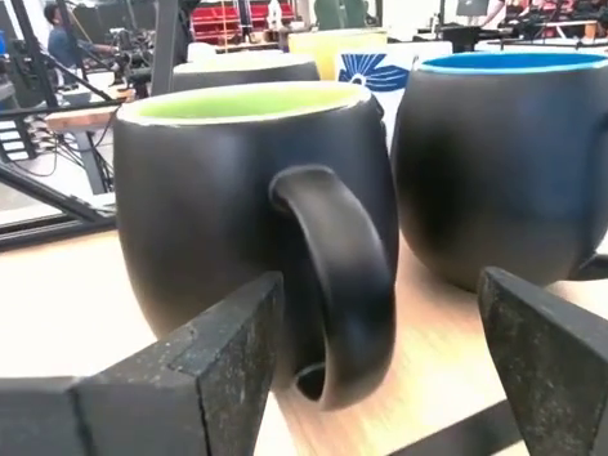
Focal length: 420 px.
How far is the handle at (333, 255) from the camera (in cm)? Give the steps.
Actual size ~ 5.7 cm
Endpoints: (321, 166), (355, 401)
Size in the image = sqrt((355 - 321)**2 + (401 - 166)**2) = 237 px
Depth = focal length * actual size / size in the image = 420 * 5.7 / 237 = 10.1 cm
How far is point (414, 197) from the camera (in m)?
0.190
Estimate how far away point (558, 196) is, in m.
0.157
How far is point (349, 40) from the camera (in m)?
0.360
